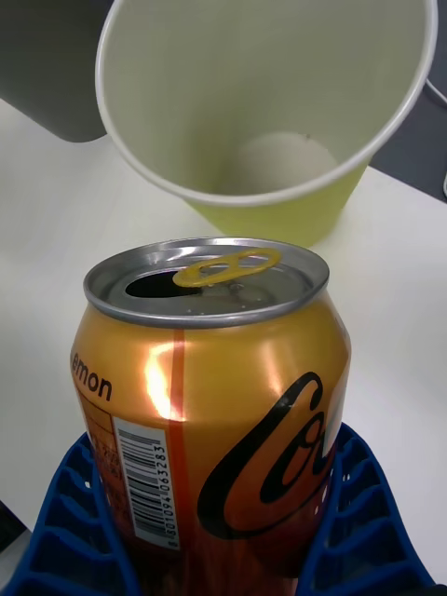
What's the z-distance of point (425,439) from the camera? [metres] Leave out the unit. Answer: 0.374
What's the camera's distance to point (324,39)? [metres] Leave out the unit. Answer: 0.308
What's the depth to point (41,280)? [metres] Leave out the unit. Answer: 0.511
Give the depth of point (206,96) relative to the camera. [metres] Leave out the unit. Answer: 0.355
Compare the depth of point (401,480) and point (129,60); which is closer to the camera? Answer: point (129,60)
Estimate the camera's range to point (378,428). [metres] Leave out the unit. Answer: 0.386
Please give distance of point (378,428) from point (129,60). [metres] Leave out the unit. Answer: 0.409
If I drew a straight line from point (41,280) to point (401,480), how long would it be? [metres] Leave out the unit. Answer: 0.506
